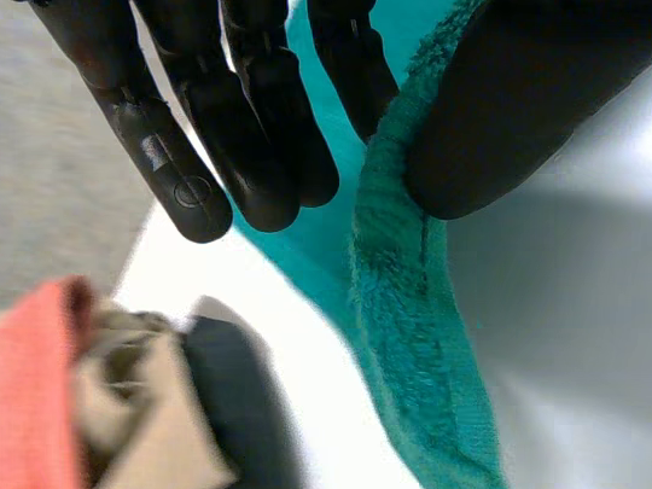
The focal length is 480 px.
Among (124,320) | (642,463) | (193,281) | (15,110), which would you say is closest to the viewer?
(642,463)

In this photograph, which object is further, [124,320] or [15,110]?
[15,110]

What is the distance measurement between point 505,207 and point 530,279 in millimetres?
30

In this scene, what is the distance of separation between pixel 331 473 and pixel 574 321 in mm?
113

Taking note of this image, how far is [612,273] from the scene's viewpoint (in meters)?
0.136

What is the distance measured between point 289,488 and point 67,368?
0.108 metres

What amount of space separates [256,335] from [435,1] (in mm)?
203

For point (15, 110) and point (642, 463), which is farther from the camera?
point (15, 110)

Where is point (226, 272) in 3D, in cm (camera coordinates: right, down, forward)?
(-6.9, 1.9, 32.8)

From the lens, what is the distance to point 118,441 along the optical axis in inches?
7.23

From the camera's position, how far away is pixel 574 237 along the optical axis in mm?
149

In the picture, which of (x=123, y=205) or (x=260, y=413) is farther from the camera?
(x=123, y=205)

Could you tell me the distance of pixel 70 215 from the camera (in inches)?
20.10

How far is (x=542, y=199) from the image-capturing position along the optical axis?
0.162m

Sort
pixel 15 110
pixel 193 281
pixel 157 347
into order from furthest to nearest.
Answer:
pixel 15 110 → pixel 193 281 → pixel 157 347

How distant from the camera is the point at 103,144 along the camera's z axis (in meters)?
0.512

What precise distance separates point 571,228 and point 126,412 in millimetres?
175

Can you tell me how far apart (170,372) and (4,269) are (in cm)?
39.7

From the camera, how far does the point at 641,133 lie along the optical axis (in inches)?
5.64

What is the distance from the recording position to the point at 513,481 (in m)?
0.139

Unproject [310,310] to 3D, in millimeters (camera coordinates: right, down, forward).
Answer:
(-8, 33, 240)

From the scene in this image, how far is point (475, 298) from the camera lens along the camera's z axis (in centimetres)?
16.8

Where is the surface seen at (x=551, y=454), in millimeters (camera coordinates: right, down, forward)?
(63, 59, 133)
